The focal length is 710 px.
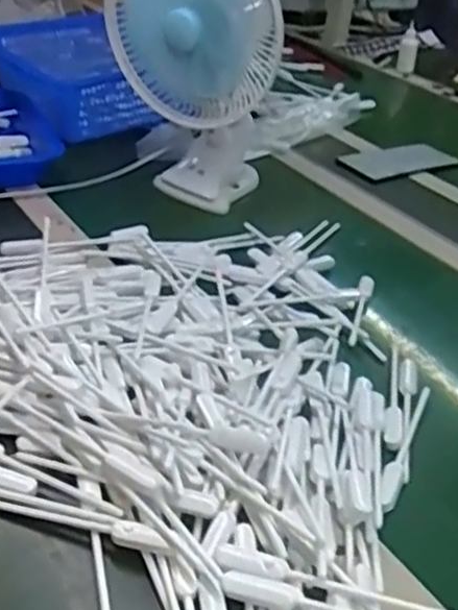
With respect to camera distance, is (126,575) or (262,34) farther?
(262,34)

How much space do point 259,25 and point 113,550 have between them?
553 mm

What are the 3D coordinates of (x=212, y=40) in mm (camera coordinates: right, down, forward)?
(-18, -286, 760)

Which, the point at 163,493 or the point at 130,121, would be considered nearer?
the point at 163,493

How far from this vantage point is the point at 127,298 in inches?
25.66

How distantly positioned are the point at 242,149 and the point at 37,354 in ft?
1.811

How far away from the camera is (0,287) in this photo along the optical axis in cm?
62.3

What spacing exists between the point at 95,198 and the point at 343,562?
0.576 m

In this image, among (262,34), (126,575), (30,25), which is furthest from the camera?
(30,25)

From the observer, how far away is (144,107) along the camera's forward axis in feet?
3.269

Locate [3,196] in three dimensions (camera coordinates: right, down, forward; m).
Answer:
(-0.268, -0.129, 0.840)

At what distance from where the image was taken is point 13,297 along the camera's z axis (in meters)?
0.628

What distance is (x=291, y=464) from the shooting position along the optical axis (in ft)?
1.648

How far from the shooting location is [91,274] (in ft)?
2.209

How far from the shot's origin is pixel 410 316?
762 millimetres

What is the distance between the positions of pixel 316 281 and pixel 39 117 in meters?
0.525

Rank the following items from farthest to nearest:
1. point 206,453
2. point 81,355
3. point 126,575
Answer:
point 81,355 → point 206,453 → point 126,575

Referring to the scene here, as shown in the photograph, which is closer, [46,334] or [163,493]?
[163,493]

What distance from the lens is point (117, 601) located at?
1.386 feet

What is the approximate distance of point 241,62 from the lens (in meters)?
0.768

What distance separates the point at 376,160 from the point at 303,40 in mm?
732

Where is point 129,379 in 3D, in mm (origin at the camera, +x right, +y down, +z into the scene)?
(-79, 59, 565)

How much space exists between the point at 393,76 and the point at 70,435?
1.201 m
